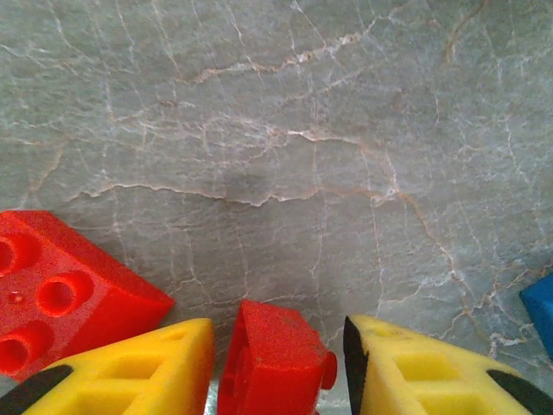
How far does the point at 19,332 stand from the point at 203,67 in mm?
87

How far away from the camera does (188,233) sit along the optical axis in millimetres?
106

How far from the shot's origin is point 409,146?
116 millimetres

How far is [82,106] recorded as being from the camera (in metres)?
0.101

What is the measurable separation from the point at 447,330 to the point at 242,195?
8.5 cm

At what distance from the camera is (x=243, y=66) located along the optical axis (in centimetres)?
10.8

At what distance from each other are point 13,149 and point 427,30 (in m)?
0.139

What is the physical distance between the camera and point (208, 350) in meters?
0.089

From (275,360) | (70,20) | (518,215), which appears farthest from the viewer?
(518,215)

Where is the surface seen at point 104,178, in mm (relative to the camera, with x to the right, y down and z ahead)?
(-51, -9, 102)

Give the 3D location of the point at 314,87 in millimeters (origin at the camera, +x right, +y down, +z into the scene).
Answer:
(14, -40, 112)

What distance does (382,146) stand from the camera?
0.377ft

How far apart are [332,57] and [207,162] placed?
54 millimetres

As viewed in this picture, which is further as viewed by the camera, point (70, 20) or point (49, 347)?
point (70, 20)

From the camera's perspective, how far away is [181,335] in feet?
0.263

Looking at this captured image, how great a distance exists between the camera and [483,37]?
4.74 inches

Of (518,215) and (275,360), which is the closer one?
(275,360)

